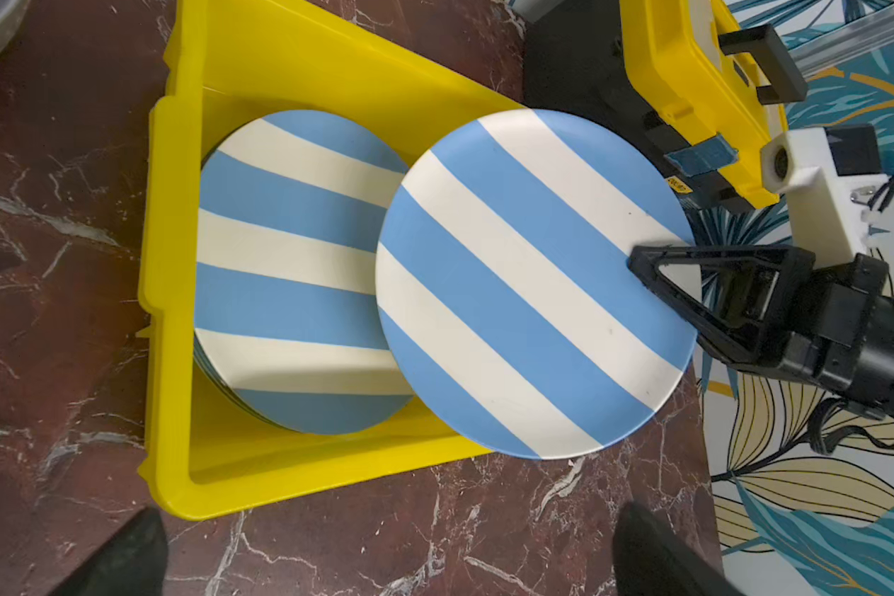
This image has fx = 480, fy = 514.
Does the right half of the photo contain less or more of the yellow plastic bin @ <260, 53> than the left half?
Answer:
less
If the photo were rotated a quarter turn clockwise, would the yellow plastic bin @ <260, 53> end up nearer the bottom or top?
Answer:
top
